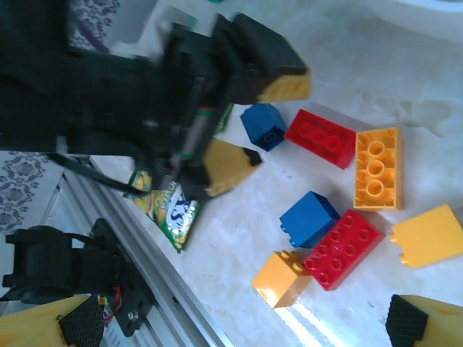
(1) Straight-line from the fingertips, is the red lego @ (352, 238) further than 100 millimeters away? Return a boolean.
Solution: True
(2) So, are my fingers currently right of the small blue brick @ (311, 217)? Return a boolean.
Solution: False
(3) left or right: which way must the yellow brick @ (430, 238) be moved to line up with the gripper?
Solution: Left
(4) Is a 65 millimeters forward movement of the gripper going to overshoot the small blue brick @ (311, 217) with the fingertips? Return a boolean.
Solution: False
